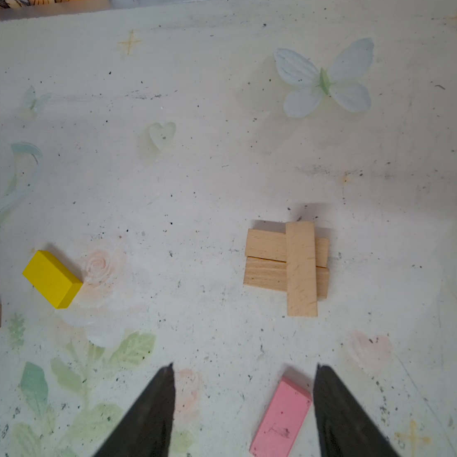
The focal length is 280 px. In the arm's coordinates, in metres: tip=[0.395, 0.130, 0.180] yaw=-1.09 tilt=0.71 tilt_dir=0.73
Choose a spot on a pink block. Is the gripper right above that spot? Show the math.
Pink block: at (280, 420)
Spot straight below the gripper: (279, 322)
Error right in the picture ≈ -0.001 m
Error up in the picture ≈ -0.071 m
Picture right, in the arm's axes = (cos(yaw), sin(yaw)) = (cos(-1.09), sin(-1.09)) = (0.462, -0.887)
Picture up, in the arm's axes = (-sin(yaw), cos(yaw)) = (0.887, 0.462)
Move = error right * picture right + error up * picture up = -0.001 * (0.462, -0.887) + (-0.071) * (0.887, 0.462) = (-0.063, -0.032) m
Target = tip + move = (0.395, 0.130) + (-0.063, -0.032) = (0.332, 0.098) m
Distance to move = sqrt((-0.063)^2 + (-0.032)^2) = 0.071 m
Lined up (within 0.02 m)? 0.071 >= 0.02, so no
